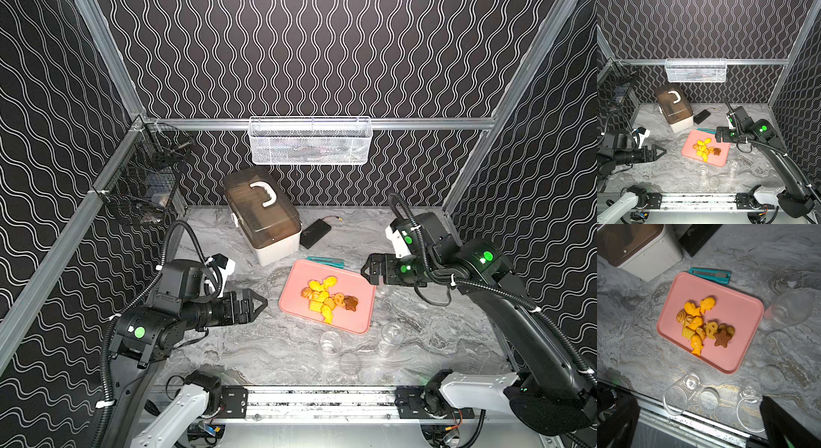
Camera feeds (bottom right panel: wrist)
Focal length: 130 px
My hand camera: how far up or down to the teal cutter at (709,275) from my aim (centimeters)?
6.4 cm up
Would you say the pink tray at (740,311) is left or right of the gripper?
Right
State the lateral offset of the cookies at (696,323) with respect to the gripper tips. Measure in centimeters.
1.6 cm to the left
